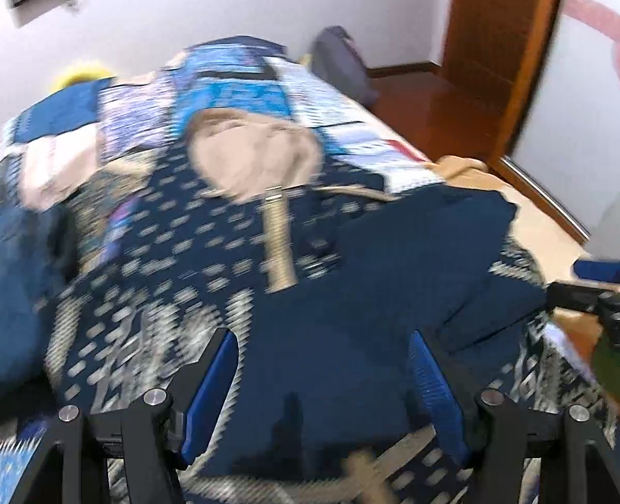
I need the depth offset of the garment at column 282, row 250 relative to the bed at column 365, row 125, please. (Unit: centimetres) -24.9
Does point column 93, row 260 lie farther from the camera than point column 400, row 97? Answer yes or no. No.
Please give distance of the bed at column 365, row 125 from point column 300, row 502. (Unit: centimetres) 53.9
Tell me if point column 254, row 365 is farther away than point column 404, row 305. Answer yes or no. No.
